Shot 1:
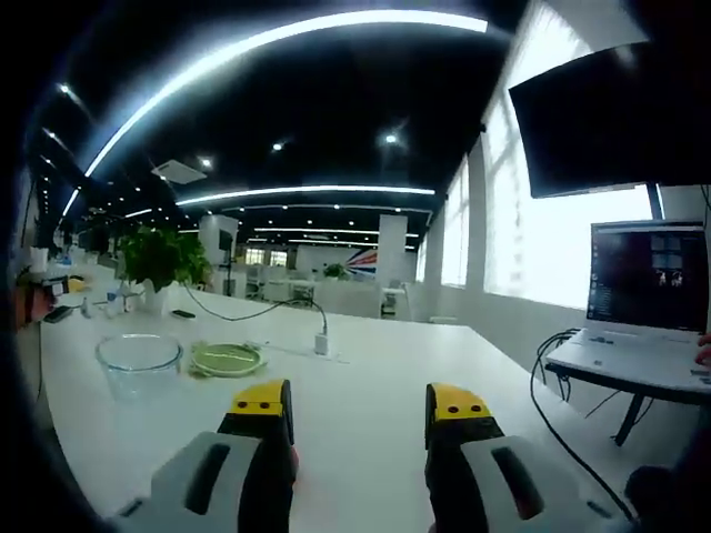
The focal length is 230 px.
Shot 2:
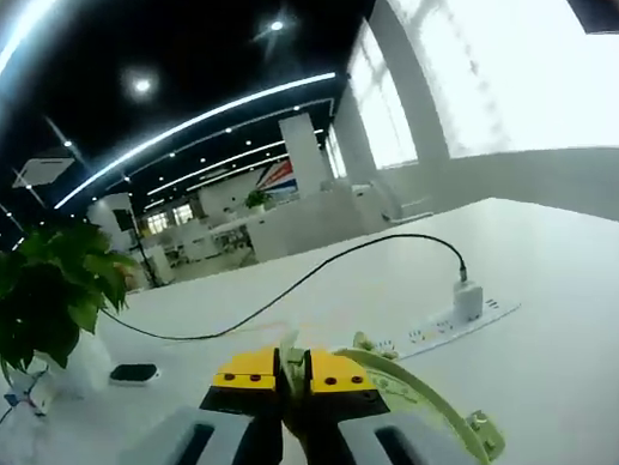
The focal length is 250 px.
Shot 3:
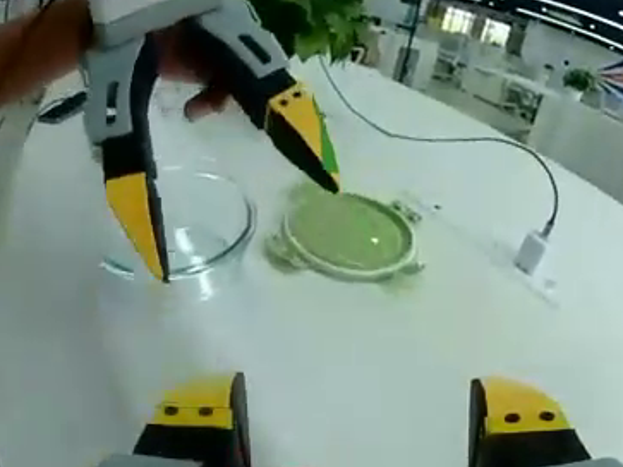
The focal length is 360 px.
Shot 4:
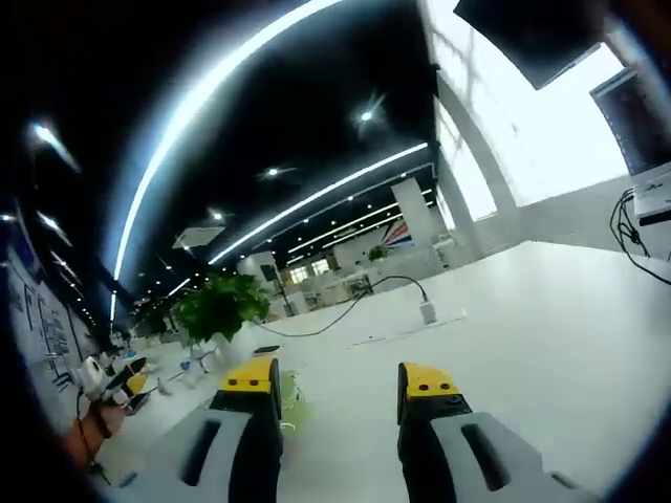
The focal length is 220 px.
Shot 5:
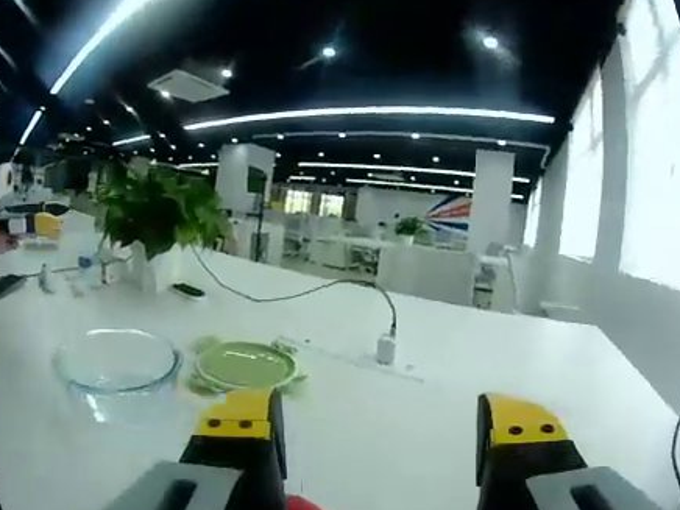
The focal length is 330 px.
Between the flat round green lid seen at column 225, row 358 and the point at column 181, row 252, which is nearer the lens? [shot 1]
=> flat round green lid seen at column 225, row 358
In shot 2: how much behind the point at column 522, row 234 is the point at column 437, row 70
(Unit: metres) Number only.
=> 0.97
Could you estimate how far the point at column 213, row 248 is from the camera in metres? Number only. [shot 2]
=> 4.41
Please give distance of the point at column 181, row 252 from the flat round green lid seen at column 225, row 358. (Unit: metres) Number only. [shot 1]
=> 0.43
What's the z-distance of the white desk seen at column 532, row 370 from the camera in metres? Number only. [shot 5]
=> 0.53
